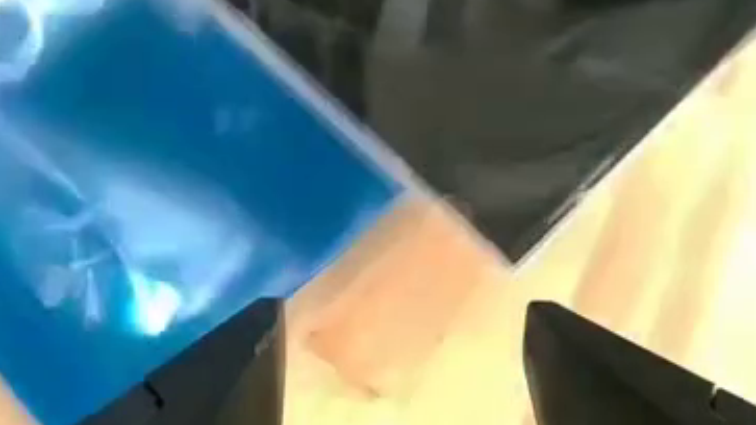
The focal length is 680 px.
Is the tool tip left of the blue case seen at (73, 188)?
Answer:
no
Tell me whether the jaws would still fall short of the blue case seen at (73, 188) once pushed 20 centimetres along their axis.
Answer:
no
